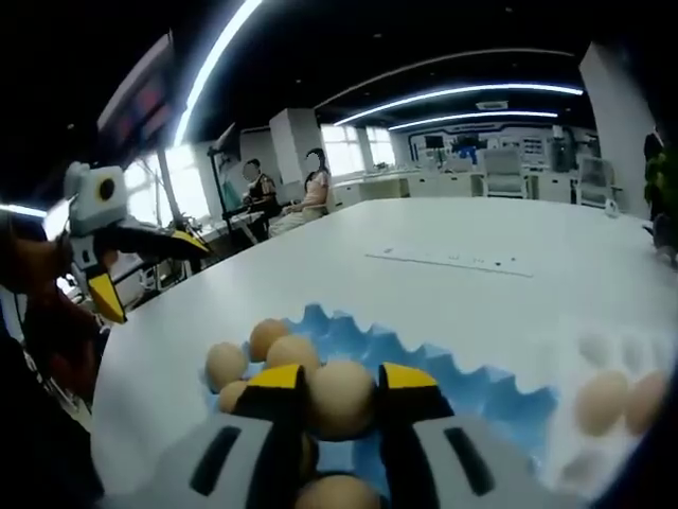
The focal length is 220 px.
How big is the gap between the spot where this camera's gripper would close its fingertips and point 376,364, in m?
0.031

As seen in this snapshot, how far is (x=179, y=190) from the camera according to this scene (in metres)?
3.237

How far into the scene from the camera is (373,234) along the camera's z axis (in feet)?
1.687

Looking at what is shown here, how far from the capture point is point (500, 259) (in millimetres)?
272

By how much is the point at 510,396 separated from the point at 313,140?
4.668 metres

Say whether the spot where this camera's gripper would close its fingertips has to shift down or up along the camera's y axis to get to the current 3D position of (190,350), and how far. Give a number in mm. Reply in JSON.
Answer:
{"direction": "down", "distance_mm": 61}

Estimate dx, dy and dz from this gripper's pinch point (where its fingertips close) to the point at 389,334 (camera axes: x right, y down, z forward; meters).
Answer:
(0.024, -0.002, 0.029)

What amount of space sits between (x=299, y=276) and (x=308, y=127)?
443.7 centimetres

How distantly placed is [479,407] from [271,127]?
16.251 ft

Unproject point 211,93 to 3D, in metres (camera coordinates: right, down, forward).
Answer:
(-1.940, -2.509, 2.156)

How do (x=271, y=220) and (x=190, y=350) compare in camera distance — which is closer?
(x=190, y=350)

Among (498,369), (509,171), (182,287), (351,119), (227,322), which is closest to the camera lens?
(498,369)

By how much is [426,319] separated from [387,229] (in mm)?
354

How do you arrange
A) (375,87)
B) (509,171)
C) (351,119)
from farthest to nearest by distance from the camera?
(351,119)
(375,87)
(509,171)

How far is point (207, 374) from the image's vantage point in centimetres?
14.2

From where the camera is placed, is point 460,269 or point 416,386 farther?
point 460,269

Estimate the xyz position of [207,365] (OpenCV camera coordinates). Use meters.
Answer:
(-0.110, 0.084, 0.144)

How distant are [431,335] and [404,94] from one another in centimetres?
510.0

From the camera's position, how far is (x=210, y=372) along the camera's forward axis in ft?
0.451

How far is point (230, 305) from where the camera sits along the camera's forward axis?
327mm

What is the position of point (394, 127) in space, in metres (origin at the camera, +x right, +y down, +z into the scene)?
(1.545, -3.936, 5.521)

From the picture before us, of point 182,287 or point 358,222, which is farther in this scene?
point 358,222

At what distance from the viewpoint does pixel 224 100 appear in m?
2.496

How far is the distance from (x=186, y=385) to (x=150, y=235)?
6.52 inches

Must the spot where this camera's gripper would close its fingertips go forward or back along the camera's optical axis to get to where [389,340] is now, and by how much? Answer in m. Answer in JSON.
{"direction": "forward", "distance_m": 0.027}

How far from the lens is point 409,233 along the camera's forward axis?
1.529ft

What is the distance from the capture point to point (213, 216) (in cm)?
382.0
